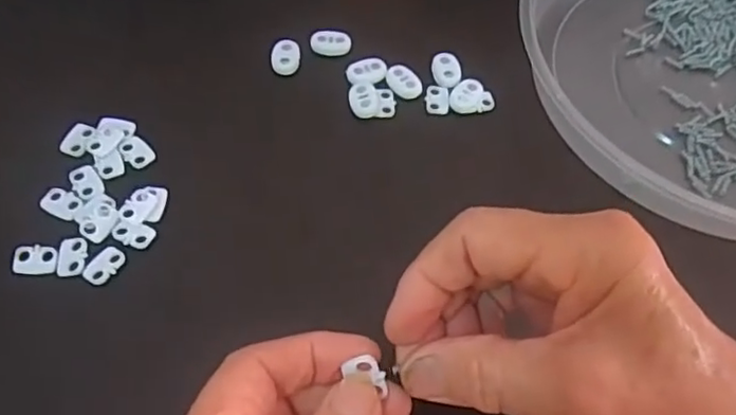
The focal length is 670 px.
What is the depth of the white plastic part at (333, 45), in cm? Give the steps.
Edge pixels: (309, 43), (352, 43)
Physical size ~ 2.4 cm
Apparent size = 352 - 309 = 43 px
Depth = focal length * physical size / apparent size = 670 * 2.4 / 43 = 37.4 cm
